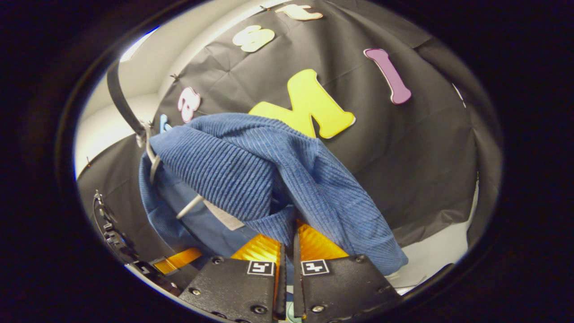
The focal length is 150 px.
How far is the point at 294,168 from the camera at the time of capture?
11.4 cm

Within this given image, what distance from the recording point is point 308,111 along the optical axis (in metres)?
0.466

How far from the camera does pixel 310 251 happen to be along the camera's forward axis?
0.286 ft

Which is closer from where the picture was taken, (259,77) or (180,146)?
(180,146)

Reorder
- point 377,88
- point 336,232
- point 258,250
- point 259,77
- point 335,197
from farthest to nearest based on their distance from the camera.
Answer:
point 259,77 > point 377,88 > point 335,197 > point 336,232 > point 258,250

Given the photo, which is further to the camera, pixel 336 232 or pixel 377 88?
pixel 377 88

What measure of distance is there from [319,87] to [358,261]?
526 millimetres

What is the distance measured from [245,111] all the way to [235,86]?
15.0 cm

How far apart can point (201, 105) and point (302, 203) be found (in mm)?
745

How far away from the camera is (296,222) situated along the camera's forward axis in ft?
0.419

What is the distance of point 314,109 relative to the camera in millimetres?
458

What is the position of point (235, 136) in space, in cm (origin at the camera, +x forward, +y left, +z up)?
(11.8, 4.6, 2.8)

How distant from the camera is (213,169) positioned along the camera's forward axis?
0.321 ft

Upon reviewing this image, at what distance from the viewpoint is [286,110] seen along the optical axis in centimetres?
48.2

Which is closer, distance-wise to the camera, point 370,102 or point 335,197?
point 335,197

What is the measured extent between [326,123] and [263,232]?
45.1cm

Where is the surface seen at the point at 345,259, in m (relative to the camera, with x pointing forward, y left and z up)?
(0.065, -0.035, -0.066)

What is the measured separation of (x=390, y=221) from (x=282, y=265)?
0.751 meters

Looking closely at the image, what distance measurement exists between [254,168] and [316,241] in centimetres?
8.4

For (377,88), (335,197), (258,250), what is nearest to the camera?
(258,250)

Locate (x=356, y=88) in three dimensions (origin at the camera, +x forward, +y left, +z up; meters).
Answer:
(0.398, -0.243, 0.308)

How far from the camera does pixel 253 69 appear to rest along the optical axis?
461 millimetres

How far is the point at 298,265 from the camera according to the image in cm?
6.8
